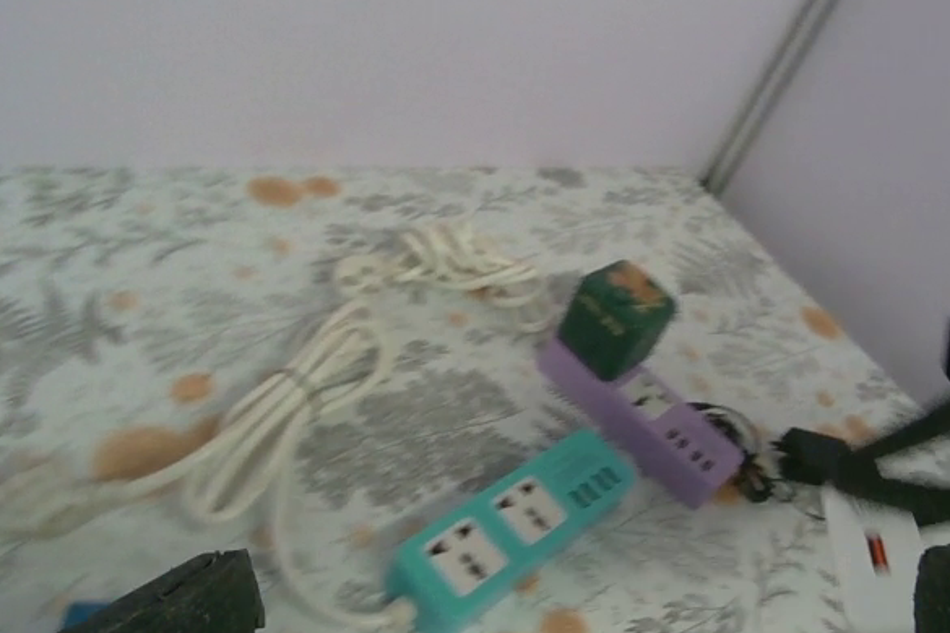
Would shifting the gripper slightly leftward, as seen by the camera, bring it nearer to the blue cube socket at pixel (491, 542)?
Options: no | yes
yes
If the photo were read like a map with north at the top, which of the dark green cube adapter or the blue cube socket would be further north?
Options: the dark green cube adapter | the blue cube socket
the dark green cube adapter
